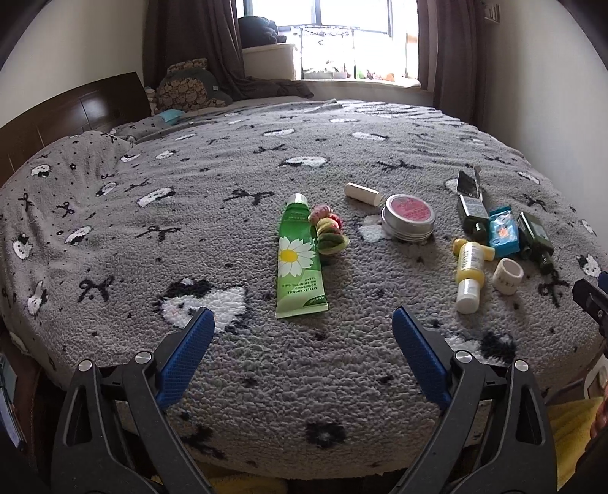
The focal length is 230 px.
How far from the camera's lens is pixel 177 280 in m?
0.229

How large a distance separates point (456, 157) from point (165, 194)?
66.6cm

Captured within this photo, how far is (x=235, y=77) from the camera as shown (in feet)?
4.165

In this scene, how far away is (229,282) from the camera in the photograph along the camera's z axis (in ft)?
0.740

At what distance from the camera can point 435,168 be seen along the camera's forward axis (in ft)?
1.333

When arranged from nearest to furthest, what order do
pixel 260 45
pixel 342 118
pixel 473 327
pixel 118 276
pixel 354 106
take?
1. pixel 473 327
2. pixel 118 276
3. pixel 342 118
4. pixel 354 106
5. pixel 260 45

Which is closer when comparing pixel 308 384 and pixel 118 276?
pixel 308 384

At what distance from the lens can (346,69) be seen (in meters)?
1.696

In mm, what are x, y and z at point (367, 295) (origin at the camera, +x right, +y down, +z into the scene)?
(56, 46, 204)

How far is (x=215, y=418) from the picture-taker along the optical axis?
132 mm

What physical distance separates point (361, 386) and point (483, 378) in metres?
0.112

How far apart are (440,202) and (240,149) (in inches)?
18.64

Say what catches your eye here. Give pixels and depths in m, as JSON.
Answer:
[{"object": "bed", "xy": [152, 236], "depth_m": 0.295}, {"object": "little white stick", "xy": [363, 195], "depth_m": 0.314}, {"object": "green tube", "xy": [300, 262], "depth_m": 0.226}, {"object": "round tin", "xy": [408, 222], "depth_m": 0.243}]

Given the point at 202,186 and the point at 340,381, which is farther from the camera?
the point at 202,186

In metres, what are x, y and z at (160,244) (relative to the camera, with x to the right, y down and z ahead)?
(-0.197, 0.000, 0.277)

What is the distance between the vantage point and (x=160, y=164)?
543 millimetres

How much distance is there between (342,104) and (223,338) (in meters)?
1.241

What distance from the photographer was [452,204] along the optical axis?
0.314m
